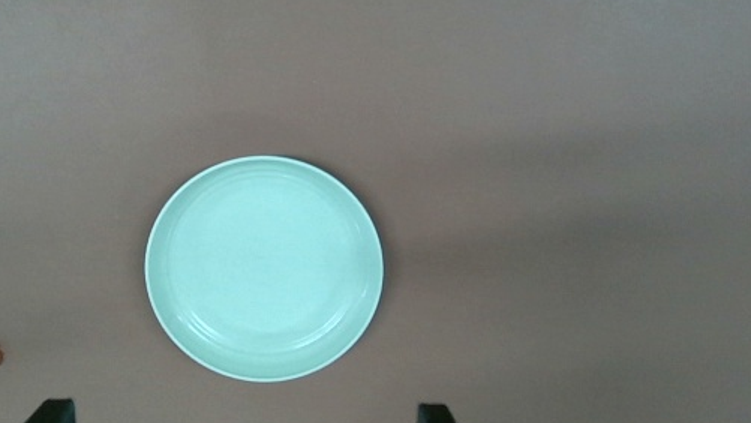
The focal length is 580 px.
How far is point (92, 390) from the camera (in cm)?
54.0
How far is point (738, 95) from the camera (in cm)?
46.9
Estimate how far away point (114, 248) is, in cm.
50.7
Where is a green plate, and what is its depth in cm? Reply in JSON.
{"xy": [264, 255], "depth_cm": 50.3}
